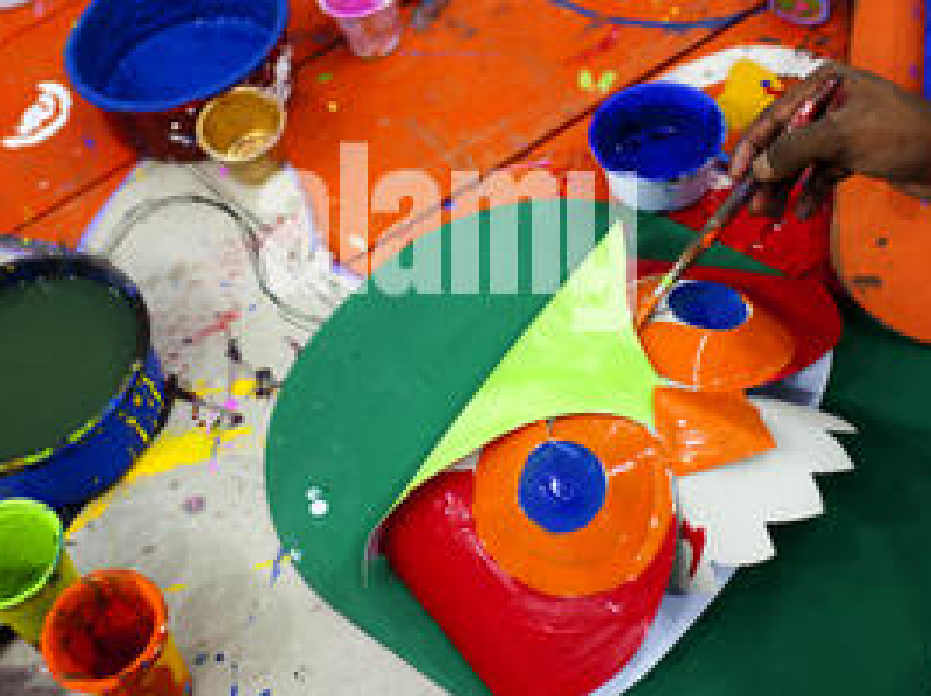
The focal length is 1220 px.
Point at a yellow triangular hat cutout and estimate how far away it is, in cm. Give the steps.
Pixel: (561, 365)
Opposite edges: (379, 522), (628, 302)
Apparent size = √((628 - 379)² + (522 - 302)²) = 332 px
Actual size ≈ 17.4 cm
Depth = focal length · actual size / apparent size = 1220 · 17.4 / 332 = 63.9 cm
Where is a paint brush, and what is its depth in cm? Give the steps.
Pixel: (733, 204)
Opposite edges: (635, 323), (838, 78)
Apparent size = √((838 - 635)² + (323 - 78)²) = 318 px
Actual size ≈ 17.1 cm
Depth = focal length · actual size / apparent size = 1220 · 17.1 / 318 = 65.6 cm
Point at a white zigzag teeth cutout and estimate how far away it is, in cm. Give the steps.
Pixel: (764, 484)
Opposite edges: (701, 557), (834, 417)
Apparent size = √((834 - 701)² + (557 - 417)²) = 193 px
Actual size ≈ 9.4 cm
Depth = focal length · actual size / apparent size = 1220 · 9.4 / 193 = 59.4 cm
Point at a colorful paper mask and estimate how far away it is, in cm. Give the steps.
Pixel: (614, 480)
Opposite edges: (460, 648), (792, 281)
Apparent size = √((792 - 460)² + (648 - 281)²) = 495 px
Actual size ≈ 24.4 cm
Depth = focal length · actual size / apparent size = 1220 · 24.4 / 495 = 60.1 cm
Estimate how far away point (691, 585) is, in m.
0.60
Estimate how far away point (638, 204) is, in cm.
74.8
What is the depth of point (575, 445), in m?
0.60
